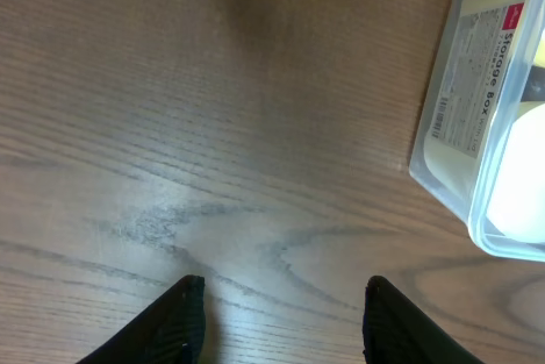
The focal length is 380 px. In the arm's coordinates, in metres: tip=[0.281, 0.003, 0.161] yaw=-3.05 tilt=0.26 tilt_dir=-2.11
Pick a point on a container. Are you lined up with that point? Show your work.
Container: pixel (486, 78)
Where the gripper would land: (237, 153)
Error right in the picture: about 0.127 m
Error up in the picture: about 0.053 m
Picture right, in the arm's axes = (cos(yaw), sin(yaw)) = (cos(-3.05), sin(-3.05)) = (-0.996, -0.091)
Picture up, in the arm's axes = (-sin(yaw), cos(yaw)) = (0.091, -0.996)
Move = error right * picture right + error up * picture up = 0.127 * (-0.996, -0.091) + 0.053 * (0.091, -0.996) = (-0.122, -0.064) m
New position = tip + move = (0.281, 0.003) + (-0.122, -0.064) = (0.159, -0.061) m
Distance to move = sqrt((-0.122)^2 + (-0.064)^2) = 0.138 m
Lined up (within 0.02 m)? 0.138 >= 0.02, so no
